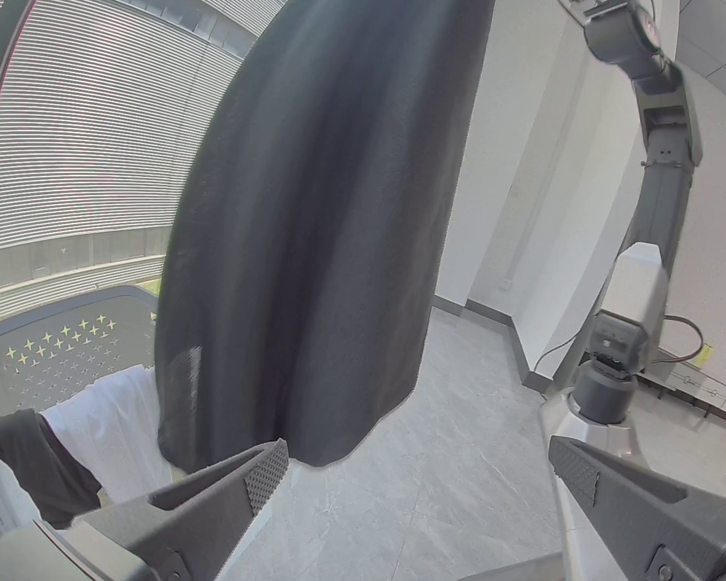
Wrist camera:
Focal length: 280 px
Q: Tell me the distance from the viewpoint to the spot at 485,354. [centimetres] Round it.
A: roughly 143 centimetres
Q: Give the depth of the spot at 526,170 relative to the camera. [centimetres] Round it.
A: roughly 166 centimetres
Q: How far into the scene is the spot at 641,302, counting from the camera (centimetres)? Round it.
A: roughly 21 centimetres
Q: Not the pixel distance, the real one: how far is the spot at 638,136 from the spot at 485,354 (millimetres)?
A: roughly 1391 millimetres
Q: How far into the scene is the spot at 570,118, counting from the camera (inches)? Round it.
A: roughly 58 inches
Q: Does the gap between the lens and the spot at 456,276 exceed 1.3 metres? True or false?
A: true
